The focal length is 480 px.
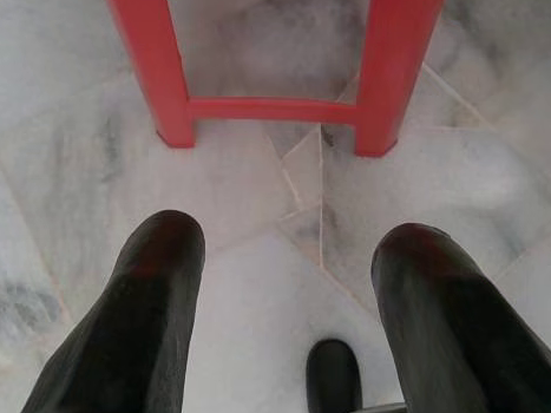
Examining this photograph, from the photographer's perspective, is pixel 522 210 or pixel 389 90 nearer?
pixel 389 90

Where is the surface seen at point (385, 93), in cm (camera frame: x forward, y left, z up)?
(49.8, -11.1, 11.5)

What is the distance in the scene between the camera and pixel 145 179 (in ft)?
2.207

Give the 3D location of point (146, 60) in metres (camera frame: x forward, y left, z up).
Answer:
(0.462, 0.125, 0.141)

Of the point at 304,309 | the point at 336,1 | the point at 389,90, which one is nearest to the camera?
the point at 389,90

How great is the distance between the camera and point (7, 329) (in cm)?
64.1

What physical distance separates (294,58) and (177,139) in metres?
0.207

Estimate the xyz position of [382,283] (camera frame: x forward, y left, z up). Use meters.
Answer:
(0.102, -0.023, -0.017)

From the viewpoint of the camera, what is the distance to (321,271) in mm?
645

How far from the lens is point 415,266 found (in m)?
0.087

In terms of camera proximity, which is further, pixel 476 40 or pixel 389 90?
pixel 476 40

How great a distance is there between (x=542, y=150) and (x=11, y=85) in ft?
2.535

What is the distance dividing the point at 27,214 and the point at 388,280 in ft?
2.251

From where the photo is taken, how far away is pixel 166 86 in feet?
1.665

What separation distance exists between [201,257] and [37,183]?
664 millimetres

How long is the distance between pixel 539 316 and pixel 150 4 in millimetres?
599

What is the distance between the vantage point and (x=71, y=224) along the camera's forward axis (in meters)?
0.665

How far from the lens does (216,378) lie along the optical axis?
62.3 cm

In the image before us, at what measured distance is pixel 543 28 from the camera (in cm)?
70.4

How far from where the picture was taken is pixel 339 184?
2.184 feet

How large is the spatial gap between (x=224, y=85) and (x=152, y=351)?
2.185ft

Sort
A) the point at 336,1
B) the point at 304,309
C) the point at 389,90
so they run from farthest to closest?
the point at 336,1 → the point at 304,309 → the point at 389,90
